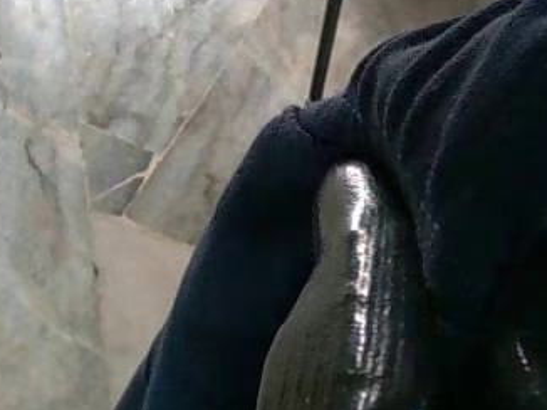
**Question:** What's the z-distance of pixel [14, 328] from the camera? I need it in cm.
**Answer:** It's about 74.4 centimeters away.

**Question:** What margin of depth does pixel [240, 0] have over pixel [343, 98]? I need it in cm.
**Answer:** By about 90.1 centimeters.

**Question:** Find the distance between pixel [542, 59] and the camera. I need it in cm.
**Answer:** Pixel [542, 59] sits about 5.8 centimeters away.

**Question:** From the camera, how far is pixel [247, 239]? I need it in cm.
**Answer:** It's about 11.6 centimeters away.

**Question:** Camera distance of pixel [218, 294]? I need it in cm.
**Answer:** It's roughly 11.9 centimeters from the lens.

